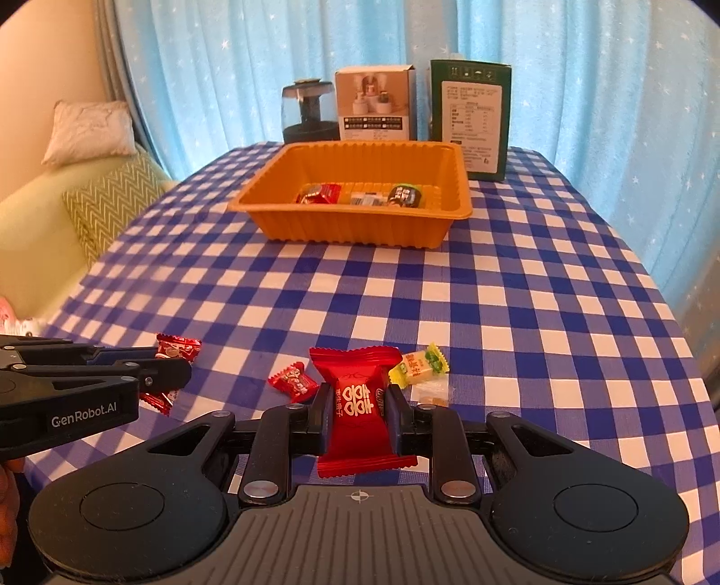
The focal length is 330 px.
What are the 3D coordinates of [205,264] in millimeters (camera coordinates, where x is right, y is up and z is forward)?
(-193, 59, 390)

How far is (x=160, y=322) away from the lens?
12.59 inches

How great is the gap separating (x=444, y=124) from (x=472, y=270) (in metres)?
0.27

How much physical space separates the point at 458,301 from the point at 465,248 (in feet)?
0.31

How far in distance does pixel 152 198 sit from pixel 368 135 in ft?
3.30

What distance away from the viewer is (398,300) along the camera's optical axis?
1.044ft

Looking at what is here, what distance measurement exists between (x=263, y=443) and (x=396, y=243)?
32.9 centimetres

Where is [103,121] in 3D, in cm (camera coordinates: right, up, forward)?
(-109.2, 81.2, 94.3)

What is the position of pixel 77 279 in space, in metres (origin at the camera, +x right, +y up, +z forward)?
(-1.141, 0.129, 1.000)

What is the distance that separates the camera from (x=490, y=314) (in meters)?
0.29

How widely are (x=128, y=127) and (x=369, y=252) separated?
1.43 meters

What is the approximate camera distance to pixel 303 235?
39.6 cm

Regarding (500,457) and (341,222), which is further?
(341,222)

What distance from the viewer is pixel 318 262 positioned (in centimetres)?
37.0

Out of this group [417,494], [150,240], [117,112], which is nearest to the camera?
[417,494]

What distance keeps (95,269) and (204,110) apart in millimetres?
967

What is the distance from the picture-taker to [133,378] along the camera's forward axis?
11.9 cm

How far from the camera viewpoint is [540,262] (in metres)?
0.35

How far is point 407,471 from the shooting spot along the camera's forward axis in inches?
7.34

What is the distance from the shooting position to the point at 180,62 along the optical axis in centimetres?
89.0

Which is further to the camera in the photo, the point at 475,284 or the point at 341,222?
the point at 341,222

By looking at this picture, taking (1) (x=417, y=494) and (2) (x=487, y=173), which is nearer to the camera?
(1) (x=417, y=494)

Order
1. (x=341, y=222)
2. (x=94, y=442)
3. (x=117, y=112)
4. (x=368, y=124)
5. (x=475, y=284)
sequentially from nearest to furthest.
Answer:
(x=94, y=442) < (x=475, y=284) < (x=341, y=222) < (x=368, y=124) < (x=117, y=112)
